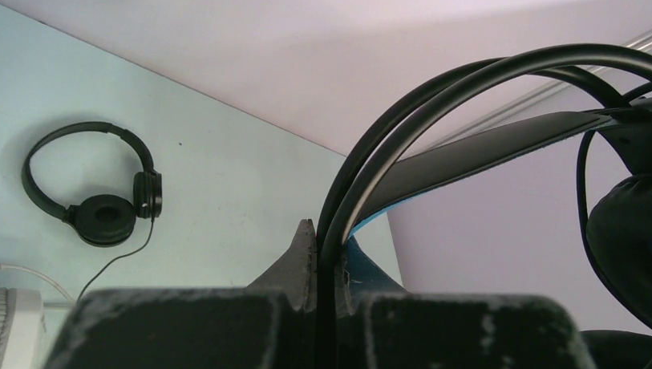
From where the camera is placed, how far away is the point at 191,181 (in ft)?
2.009

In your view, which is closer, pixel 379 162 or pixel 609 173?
pixel 379 162

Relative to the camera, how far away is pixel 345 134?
3.037 ft

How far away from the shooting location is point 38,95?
0.489 m

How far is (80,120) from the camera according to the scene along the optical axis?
51.6 centimetres

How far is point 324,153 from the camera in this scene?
0.957 meters

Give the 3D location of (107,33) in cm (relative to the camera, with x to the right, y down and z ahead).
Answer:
(-35.9, -24.8, 56.8)

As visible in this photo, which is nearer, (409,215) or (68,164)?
(68,164)

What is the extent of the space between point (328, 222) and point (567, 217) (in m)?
0.879

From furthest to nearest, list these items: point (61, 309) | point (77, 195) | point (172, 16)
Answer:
point (172, 16) > point (77, 195) > point (61, 309)

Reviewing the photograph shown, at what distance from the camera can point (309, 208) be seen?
81.5 centimetres

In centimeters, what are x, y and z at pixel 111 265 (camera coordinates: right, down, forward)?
(-29.2, 11.0, 46.9)

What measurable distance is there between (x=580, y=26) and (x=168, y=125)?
0.838m

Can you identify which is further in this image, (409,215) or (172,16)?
(409,215)

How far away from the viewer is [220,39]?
1.999ft

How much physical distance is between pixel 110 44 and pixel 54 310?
42.8 centimetres

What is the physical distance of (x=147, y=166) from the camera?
0.535 meters

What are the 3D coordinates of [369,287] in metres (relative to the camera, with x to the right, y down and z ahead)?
(0.010, 0.024, 0.079)

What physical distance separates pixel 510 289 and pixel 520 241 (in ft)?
0.397

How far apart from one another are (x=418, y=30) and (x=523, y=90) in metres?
0.393

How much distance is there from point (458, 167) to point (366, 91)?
2.304 feet

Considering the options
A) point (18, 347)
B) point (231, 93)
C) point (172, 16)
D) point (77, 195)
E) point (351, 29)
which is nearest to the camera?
point (18, 347)

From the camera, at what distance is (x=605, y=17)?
2.229ft
